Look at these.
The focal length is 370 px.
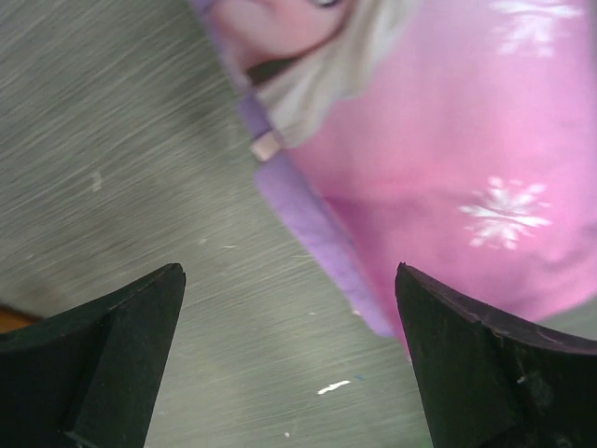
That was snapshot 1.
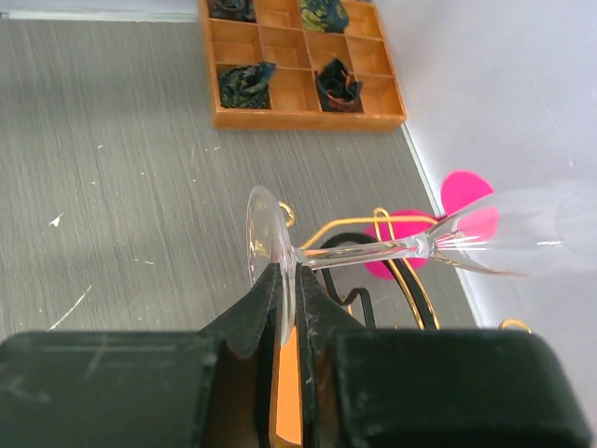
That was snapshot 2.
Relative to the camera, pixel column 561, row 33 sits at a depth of 464 mm.
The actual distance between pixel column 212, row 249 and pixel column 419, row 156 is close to 437 mm.
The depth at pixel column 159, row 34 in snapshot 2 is 603 mm.
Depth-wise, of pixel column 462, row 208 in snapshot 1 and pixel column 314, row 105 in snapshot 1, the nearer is pixel column 314, row 105 in snapshot 1.
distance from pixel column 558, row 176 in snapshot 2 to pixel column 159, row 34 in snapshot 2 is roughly 646 mm
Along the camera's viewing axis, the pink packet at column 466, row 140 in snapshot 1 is 165 mm out.
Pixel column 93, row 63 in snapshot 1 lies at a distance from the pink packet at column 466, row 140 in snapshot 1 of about 185 mm.
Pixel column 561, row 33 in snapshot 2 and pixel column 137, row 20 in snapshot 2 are 623 mm apart.
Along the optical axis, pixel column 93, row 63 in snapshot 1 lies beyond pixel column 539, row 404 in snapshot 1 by 120 mm.
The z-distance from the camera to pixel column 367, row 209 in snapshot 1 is 185 mm.
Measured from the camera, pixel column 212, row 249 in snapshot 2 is 529 mm away.
